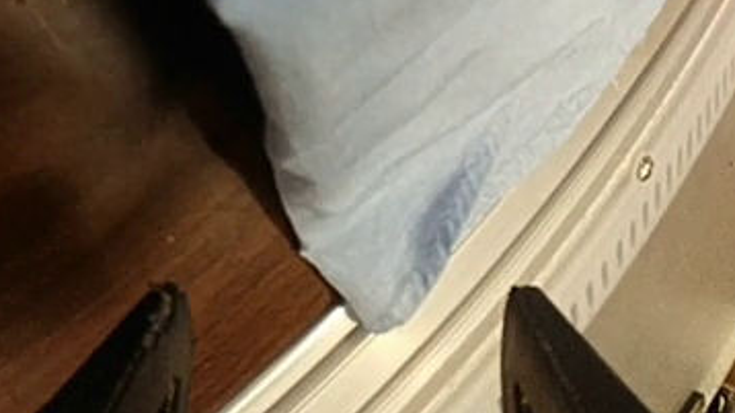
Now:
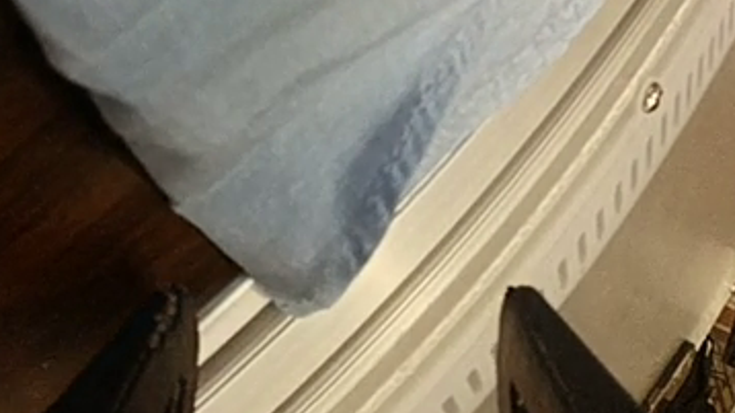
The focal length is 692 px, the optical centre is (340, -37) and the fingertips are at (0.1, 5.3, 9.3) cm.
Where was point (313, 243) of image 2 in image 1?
[393, 276]
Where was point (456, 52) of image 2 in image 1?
[491, 140]
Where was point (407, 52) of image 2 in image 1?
[458, 141]
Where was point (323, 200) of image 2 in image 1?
[400, 246]
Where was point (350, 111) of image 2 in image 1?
[418, 184]
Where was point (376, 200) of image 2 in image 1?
[437, 245]
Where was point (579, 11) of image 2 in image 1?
[581, 104]
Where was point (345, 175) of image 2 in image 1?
[415, 228]
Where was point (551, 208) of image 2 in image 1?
[564, 258]
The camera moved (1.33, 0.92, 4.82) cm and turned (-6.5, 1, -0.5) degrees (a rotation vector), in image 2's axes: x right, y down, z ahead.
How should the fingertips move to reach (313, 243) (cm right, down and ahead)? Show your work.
In image 1: (393, 276)
Lens distortion: too large to triangulate
Depth ≈ 10.7 cm
Right of the camera ≈ -0.4 cm
Down from the camera ≈ 4.6 cm
From the fingertips = (right, down, depth) - fingertips = (-0.4, 4.6, 10.7) - (0.1, 5.3, 9.3) = (-0.5, -0.7, 1.4) cm
Between the fingers? no
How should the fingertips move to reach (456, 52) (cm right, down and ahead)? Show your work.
In image 1: (491, 140)
Lens distortion: too large to triangulate
Depth ≈ 12.0 cm
Right of the camera = (x - centre x) · depth / focal length = (456 - 340) · 12.0 / 692 = 2.0 cm
Down from the camera = (y - centre y) · depth / focal length = (52 - (-37)) · 12.0 / 692 = 1.5 cm
From the fingertips = (right, down, depth) - fingertips = (2.0, 1.5, 12.0) - (0.1, 5.3, 9.3) = (1.9, -3.8, 2.7) cm
Between the fingers? no
